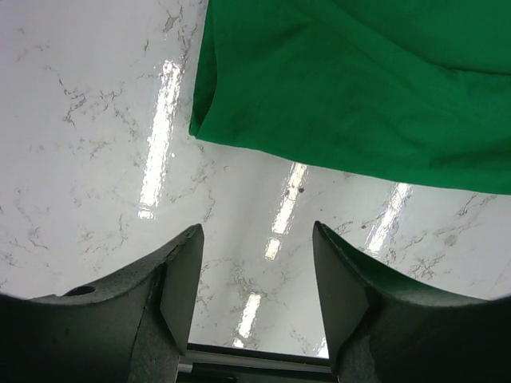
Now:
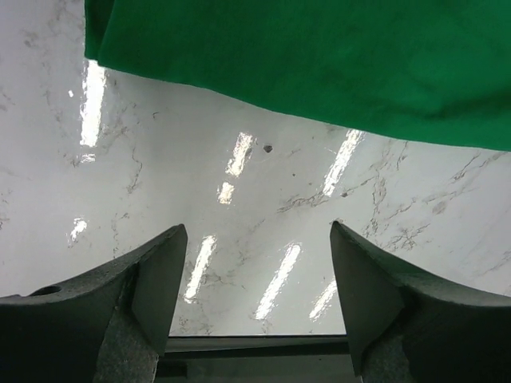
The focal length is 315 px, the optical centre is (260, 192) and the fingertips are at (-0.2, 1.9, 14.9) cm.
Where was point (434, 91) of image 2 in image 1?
[423, 147]
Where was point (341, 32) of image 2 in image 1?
[346, 111]
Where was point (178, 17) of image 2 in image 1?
[242, 110]
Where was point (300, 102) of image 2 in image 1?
[320, 157]
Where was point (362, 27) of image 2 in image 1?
[360, 107]
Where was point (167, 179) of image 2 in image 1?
[230, 212]
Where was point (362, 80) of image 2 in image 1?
[364, 141]
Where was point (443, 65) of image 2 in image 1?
[425, 129]
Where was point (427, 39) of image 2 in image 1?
[409, 113]
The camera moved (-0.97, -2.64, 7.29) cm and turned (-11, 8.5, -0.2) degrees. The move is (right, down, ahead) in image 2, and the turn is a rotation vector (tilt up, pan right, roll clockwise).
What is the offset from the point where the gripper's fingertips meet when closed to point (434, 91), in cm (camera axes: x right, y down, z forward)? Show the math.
Match in image 1: (423, 147)
Lens distortion: small
Without the rotation = (423, 147) rotated by (11, -8.5, 0.2) degrees = (374, 88)
Disparity in x = 374 − 434 = -60 px
Pixels from centre = 374 − 260 = 114 px
Depth = (focal length × move right − pixels from centre × move ahead) / disparity = (315 × (-0.97) − 114 × 7.29) / (-60) = (-305.55 − 831.06) / (-60) = -1136.61 / (-60) = 18.9 cm
Right of the camera ≈ 10.6 cm
Down from the camera ≈ -6.2 cm
From the fingertips = (right, down, depth) − fingertips = (10.6, -6.2, 18.9) − (-0.2, 1.9, 14.9) = (10.8, -8.1, 4.0) cm
Between the fingers? no
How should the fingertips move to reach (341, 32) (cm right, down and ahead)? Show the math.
Match in image 1: (346, 111)
Lens distortion: small
Without the rotation = (346, 111) rotated by (11, -8.5, 0.2) degrees = (302, 46)
Disparity in x = 302 − 341 = -39 px
Pixels from centre = 302 − 260 = 42 px
Depth = (focal length × move right − pixels from centre × move ahead) / disparity = (315 × (-0.97) − 42 × 7.29) / (-39) = (-305.55 − 306.18) / (-39) = -611.73 / (-39) = 15.7 cm
Right of the camera = (x − centre x) × depth / focal length = (341 − 260) × 15.7 / 315 = 4.0 cm
Down from the camera = (y − centre y) × depth / focal length = (32 − 192) × 15.7 / 315 = -8.0 cm
From the fingertips = (right, down, depth) − fingertips = (4.0, -8.0, 15.7) − (-0.2, 1.9, 14.9) = (4.2, -9.9, 0.8) cm
Between the fingers? no
